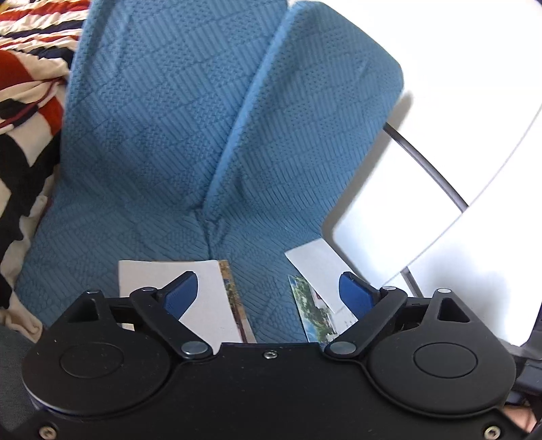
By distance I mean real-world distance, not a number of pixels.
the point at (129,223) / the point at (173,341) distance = 0.471 metres
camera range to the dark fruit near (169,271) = not visible
